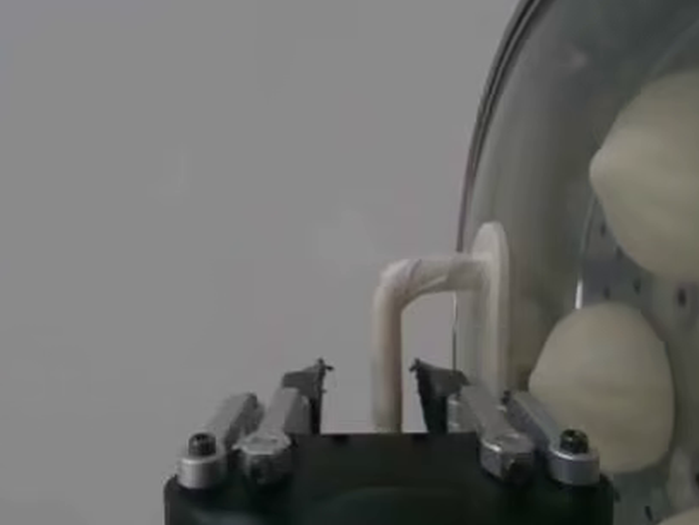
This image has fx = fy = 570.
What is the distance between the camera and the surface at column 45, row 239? approximately 47.4 cm
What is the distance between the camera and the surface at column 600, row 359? approximately 26.5 cm
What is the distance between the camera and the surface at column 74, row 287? approximately 47.6 cm
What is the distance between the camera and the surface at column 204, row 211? approximately 50.9 cm
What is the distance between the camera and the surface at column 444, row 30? approximately 55.2 cm
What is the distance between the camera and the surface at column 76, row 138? approximately 48.6 cm
